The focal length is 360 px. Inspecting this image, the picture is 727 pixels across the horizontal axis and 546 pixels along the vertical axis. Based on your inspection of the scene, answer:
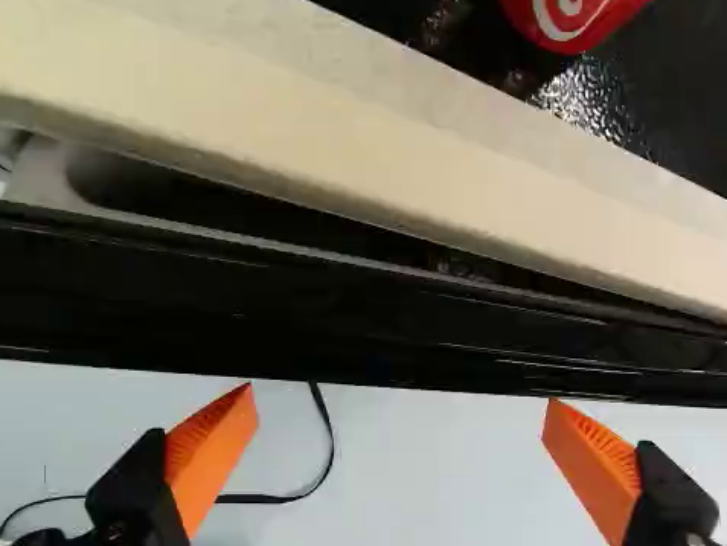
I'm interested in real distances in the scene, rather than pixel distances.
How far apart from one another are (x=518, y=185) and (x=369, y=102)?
67mm

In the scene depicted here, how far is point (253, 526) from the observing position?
0.842m

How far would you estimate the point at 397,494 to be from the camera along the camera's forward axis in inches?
36.39

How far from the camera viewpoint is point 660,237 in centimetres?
15.9

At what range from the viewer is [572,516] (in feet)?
3.378

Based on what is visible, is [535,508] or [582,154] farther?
[535,508]

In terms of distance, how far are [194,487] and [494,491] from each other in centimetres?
113.2

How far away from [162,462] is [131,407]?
29.97 inches

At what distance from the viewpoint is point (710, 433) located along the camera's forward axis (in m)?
1.182

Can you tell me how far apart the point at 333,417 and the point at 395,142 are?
0.885m

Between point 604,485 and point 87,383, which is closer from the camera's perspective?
point 604,485

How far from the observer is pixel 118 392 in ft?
2.431

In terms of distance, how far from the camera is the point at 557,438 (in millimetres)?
153

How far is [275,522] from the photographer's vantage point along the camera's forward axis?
85.4 centimetres

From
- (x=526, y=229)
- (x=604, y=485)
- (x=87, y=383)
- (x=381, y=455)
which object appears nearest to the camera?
(x=604, y=485)

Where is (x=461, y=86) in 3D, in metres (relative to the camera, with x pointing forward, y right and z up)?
(0.153, 0.040, 0.074)

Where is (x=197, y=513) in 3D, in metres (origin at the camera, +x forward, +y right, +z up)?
(0.125, -0.059, -0.085)

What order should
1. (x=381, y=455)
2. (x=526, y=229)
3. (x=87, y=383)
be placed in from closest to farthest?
(x=526, y=229) → (x=87, y=383) → (x=381, y=455)

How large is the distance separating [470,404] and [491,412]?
0.258ft

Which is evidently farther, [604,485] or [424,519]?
[424,519]

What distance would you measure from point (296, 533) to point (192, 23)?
1.040 meters

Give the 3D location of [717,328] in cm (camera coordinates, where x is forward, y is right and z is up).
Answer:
(17.1, 18.8, -2.8)

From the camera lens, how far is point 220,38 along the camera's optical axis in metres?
0.136
